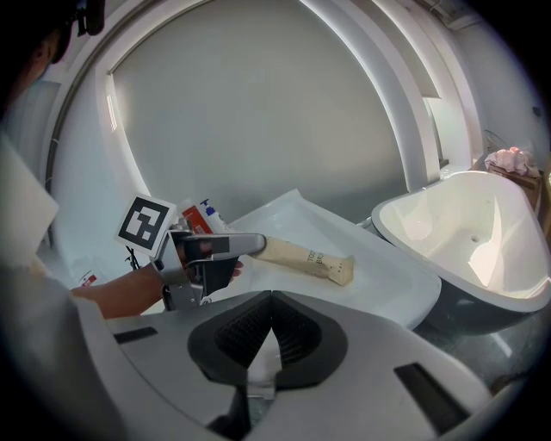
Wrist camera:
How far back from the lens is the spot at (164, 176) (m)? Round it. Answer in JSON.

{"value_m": 0.57}

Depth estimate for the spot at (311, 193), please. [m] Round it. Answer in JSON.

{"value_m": 0.65}

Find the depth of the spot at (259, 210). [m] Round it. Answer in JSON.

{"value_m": 0.54}

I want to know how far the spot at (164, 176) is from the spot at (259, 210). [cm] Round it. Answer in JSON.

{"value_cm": 59}

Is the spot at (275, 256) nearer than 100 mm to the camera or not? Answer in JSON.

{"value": false}

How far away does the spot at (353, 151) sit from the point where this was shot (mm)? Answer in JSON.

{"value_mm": 591}

